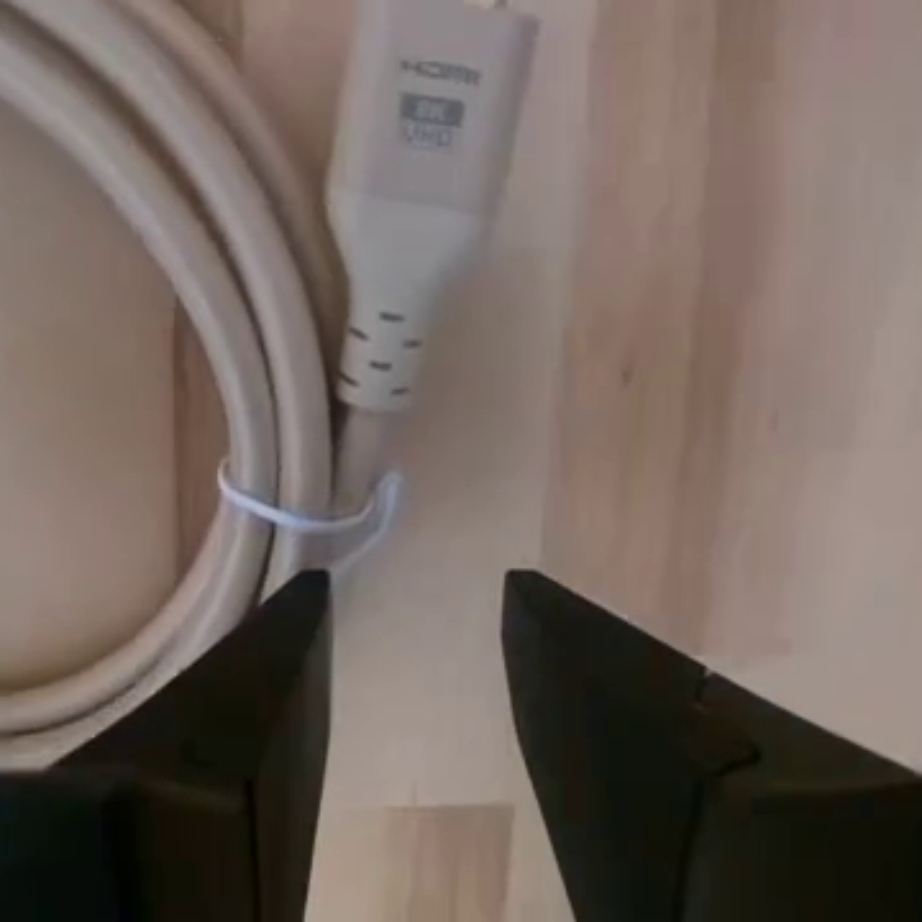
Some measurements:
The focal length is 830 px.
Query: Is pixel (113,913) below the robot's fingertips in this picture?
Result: yes
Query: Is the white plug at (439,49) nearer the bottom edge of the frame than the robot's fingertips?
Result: no
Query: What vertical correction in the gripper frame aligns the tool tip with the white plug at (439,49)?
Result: 6.8cm up
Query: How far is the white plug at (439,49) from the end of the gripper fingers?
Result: 6.8cm
